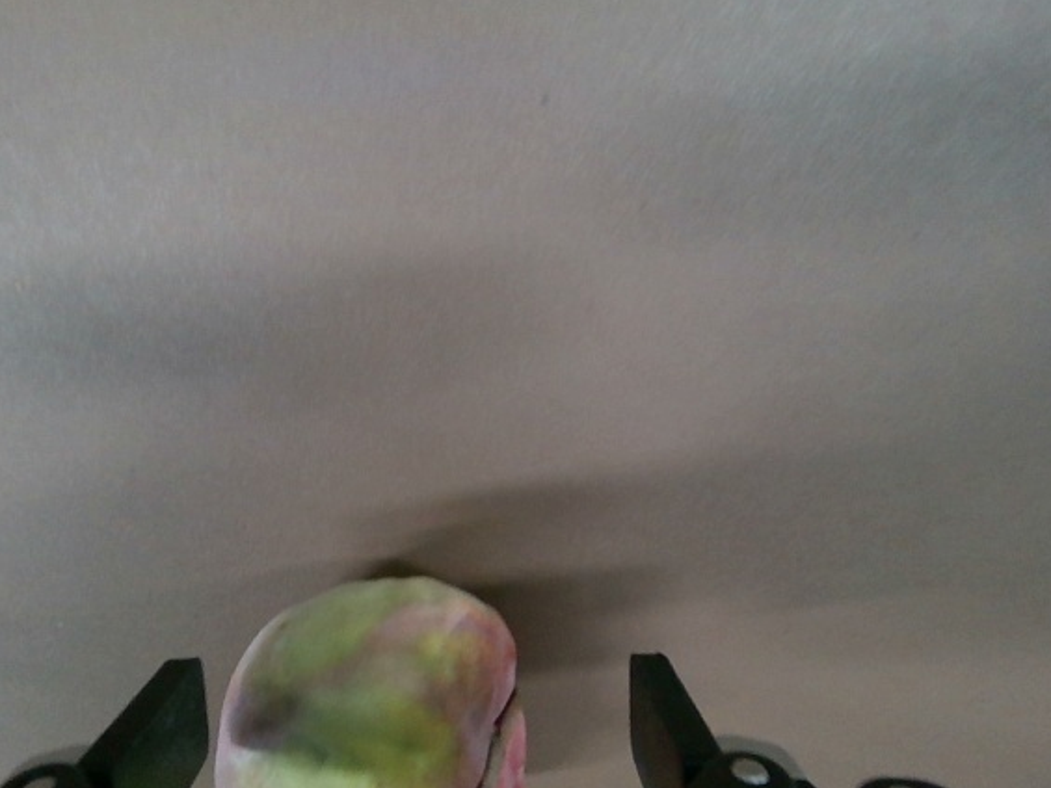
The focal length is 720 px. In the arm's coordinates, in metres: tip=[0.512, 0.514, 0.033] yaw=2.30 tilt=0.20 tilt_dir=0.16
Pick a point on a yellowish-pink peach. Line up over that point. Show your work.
Yellowish-pink peach: at (369, 720)
Going straight down, the gripper lands at: (418, 669)
Gap right in the picture: about -0.007 m
Gap up in the picture: about 0.003 m
Picture right, in the arm's axes = (cos(yaw), sin(yaw)) = (cos(2.30), sin(2.30)) = (-0.666, 0.746)
Picture up, in the arm's axes = (-sin(yaw), cos(yaw)) = (-0.746, -0.666)
Move = gap right * picture right + gap up * picture up = -0.007 * (-0.666, 0.746) + 0.003 * (-0.746, -0.666) = (0.002, -0.007) m
Target = tip + move = (0.512, 0.514) + (0.002, -0.007) = (0.514, 0.507) m
Distance to move = sqrt(0.002^2 + (-0.007)^2) = 0.007 m
Lined up before moving (within 0.02 m)? 0.007 < 0.02, so yes
